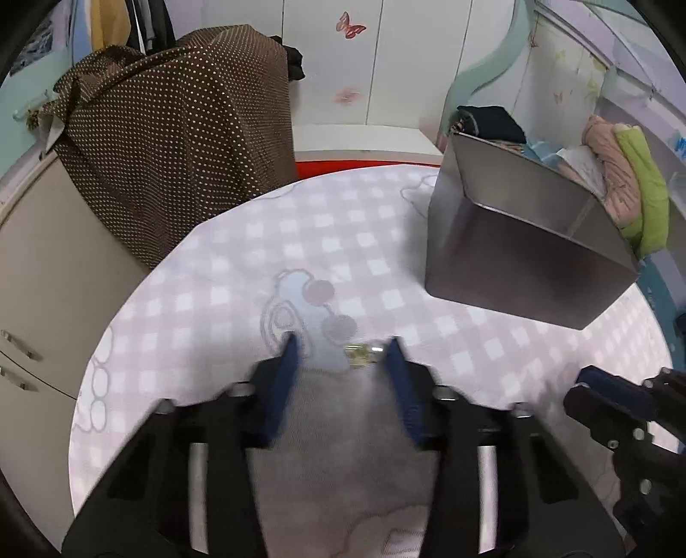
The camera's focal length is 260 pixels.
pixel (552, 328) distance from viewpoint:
5.4 in
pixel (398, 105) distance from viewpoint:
40.3 in
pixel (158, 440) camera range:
2.0 in
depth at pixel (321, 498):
3.3 in
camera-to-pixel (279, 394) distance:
3.3 in
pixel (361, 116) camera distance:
41.8 in
